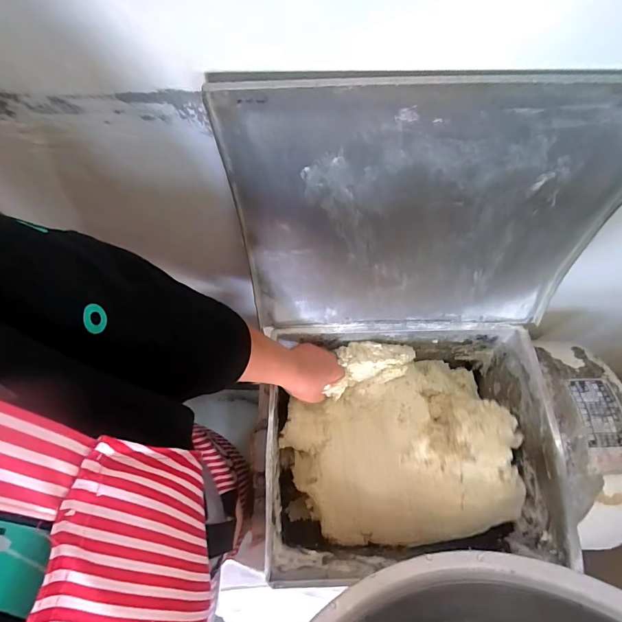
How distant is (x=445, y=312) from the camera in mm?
579

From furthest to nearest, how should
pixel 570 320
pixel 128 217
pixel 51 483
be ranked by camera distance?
pixel 570 320
pixel 128 217
pixel 51 483

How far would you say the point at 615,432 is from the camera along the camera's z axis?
0.592 metres

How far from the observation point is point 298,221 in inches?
17.30

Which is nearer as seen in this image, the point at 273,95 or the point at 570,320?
the point at 273,95

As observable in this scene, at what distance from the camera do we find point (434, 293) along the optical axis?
0.550m

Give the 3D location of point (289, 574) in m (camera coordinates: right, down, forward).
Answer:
(-0.028, 0.339, 0.500)

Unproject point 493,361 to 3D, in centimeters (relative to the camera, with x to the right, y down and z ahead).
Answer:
(32.4, 8.9, 68.8)

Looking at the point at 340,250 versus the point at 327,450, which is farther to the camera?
the point at 327,450

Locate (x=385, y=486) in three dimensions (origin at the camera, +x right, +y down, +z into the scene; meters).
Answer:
(0.108, 0.255, 0.565)

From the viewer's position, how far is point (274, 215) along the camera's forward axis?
0.431 m

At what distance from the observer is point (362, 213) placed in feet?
1.416

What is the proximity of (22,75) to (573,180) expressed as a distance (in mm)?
502

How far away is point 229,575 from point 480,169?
58.0cm

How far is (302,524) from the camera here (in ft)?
2.358

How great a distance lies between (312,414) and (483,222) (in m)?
0.385

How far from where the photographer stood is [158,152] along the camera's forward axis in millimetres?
367

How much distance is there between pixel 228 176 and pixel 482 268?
1.127 feet

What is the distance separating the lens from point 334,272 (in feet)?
1.678

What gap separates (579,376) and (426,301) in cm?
31.4

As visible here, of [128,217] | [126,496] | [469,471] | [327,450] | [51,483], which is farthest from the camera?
[327,450]

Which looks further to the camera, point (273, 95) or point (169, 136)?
point (169, 136)

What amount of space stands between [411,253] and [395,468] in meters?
0.309
